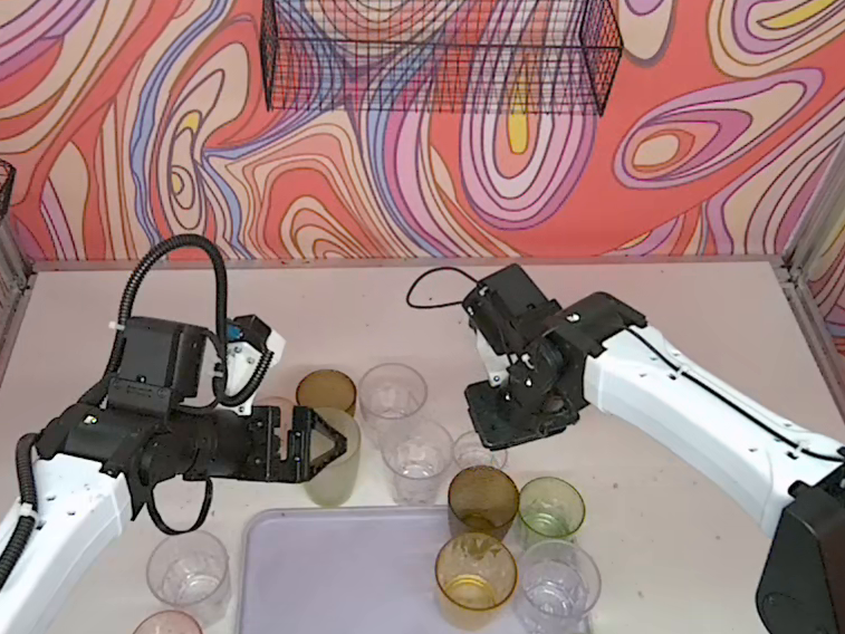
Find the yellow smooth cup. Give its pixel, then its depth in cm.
(474, 574), 91.6 cm
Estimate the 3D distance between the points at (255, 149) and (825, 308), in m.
0.871
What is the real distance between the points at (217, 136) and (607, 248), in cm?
60.6
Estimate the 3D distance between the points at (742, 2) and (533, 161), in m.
0.313
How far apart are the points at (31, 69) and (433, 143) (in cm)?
52.1
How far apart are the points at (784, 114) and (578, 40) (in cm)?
34.3
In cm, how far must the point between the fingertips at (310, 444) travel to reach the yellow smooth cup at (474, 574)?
26.2
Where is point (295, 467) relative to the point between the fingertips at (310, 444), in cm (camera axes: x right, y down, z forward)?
-0.5, 0.6, -10.3
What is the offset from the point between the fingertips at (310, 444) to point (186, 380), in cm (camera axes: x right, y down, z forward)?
-8.8, -7.0, -14.7
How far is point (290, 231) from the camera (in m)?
1.229
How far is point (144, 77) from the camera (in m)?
1.038
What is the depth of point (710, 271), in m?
1.243
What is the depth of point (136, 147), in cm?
111.6
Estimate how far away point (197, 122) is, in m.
1.090
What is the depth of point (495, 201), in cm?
119.9
